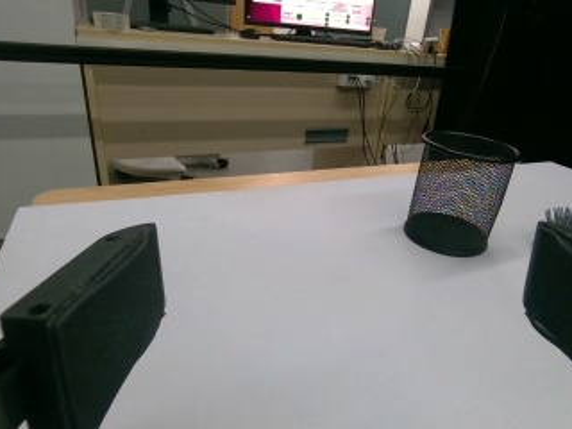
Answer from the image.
The cup at pixel <467, 165> stays put; to reach it, must the monitor at pixel <320, 18> move farther from the camera or closer to it? closer
Someone wants to drag the cup at pixel <467, 165> to the monitor at pixel <320, 18>. Do they drag it right or left in the picture? left
From this view, does the cup at pixel <467, 165> appear narrower than 6 in? (Y/N) Y
To get the cup at pixel <467, 165> onto the monitor at pixel <320, 18>, is the required image direction down or up? up
